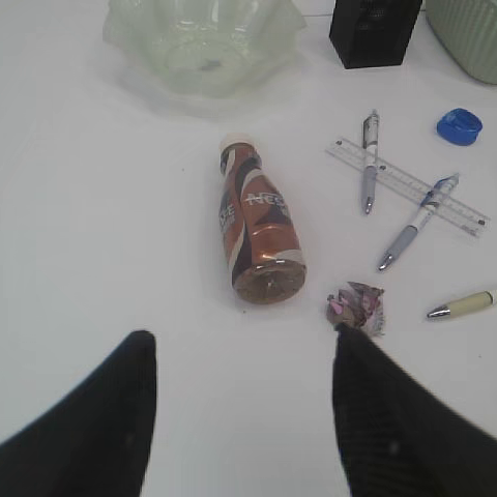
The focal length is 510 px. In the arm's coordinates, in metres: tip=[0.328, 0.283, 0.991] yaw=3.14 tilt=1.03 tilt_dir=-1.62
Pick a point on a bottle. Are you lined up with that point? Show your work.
Bottle: pixel (256, 224)
Spot straight below the gripper: below the picture
Error right in the picture ≈ 0.026 m
Error up in the picture ≈ 0.187 m
Picture right, in the arm's axes = (cos(yaw), sin(yaw)) = (cos(3.14), sin(3.14)) = (-1.000, 0.002)
Picture up, in the arm's axes = (-sin(yaw), cos(yaw)) = (-0.002, -1.000)
Move = error right × picture right + error up × picture up = 0.026 × (-1.000, 0.002) + 0.187 × (-0.002, -1.000) = (-0.026, -0.187) m
Target = tip + move = (0.328, 0.283) + (-0.026, -0.187) = (0.302, 0.096) m
Distance to move = √((-0.026)² + (-0.187)²) = 0.189 m
Lined up (within 0.02 m)? 0.189 ≥ 0.02, so no
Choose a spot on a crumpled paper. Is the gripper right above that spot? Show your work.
Crumpled paper: pixel (356, 307)
Spot straight below the gripper: below the picture
Error right in the picture ≈ 0.104 m
Error up in the picture ≈ 0.141 m
Picture right, in the arm's axes = (cos(yaw), sin(yaw)) = (cos(3.14), sin(3.14)) = (-1.000, 0.002)
Picture up, in the arm's axes = (-sin(yaw), cos(yaw)) = (-0.002, -1.000)
Move = error right × picture right + error up × picture up = 0.104 × (-1.000, 0.002) + 0.141 × (-0.002, -1.000) = (-0.104, -0.141) m
Target = tip + move = (0.328, 0.283) + (-0.104, -0.141) = (0.224, 0.142) m
Distance to move = √((-0.104)² + (-0.141)²) = 0.175 m
Lined up (within 0.02 m)? 0.175 ≥ 0.02, so no
